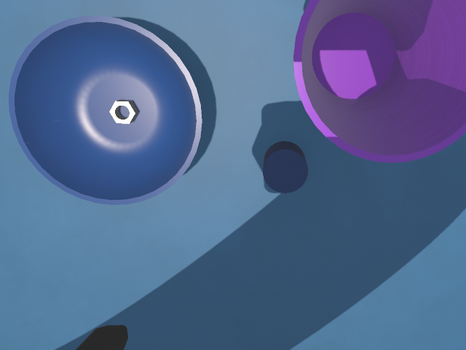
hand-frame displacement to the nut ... 11 centimeters left, then 2 centimeters up, then 17 centimeters forward
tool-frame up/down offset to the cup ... 5 centimeters up
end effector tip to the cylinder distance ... 16 centimeters
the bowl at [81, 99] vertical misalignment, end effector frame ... 3 centimeters up
